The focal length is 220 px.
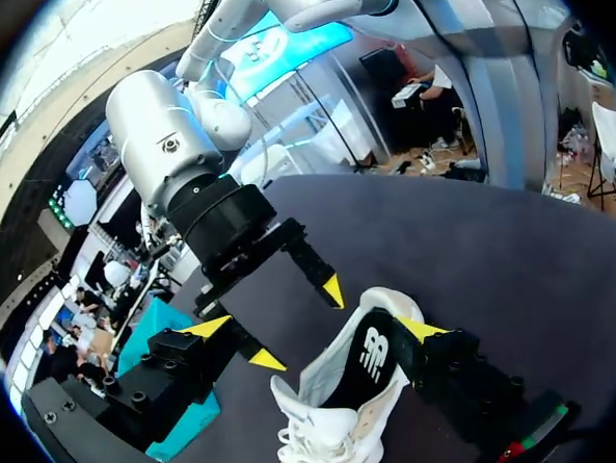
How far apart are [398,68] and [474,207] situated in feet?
6.732

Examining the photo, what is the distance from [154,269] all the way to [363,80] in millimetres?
2465

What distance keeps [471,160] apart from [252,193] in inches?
47.38

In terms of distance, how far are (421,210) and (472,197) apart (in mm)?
107

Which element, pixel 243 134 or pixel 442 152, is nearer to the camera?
pixel 243 134

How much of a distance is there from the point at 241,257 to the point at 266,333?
26.5 cm

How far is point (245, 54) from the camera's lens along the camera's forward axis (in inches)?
43.25

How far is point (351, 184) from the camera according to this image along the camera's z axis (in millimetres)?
581

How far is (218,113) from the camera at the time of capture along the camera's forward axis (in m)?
0.250

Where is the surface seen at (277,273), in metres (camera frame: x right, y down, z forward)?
(-0.071, 0.097, 0.506)

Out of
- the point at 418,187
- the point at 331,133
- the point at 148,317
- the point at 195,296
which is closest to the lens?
the point at 418,187

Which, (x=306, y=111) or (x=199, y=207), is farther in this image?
(x=306, y=111)

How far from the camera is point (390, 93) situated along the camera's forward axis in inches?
63.12

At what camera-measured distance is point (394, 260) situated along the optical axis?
34.2 centimetres

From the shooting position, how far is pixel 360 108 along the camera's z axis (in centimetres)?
159.5

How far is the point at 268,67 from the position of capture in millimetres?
1182

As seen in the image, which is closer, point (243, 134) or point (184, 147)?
point (184, 147)

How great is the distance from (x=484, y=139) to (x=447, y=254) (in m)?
0.541

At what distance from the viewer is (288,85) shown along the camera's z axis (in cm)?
314.7

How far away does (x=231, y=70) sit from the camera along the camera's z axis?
469 millimetres

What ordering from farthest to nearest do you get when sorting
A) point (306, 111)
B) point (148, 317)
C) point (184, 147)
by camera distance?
point (306, 111), point (148, 317), point (184, 147)

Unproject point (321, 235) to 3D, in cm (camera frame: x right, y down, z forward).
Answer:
(3.1, 1.0, 50.4)

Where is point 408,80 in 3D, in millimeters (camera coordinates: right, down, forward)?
(982, -1505, 1632)
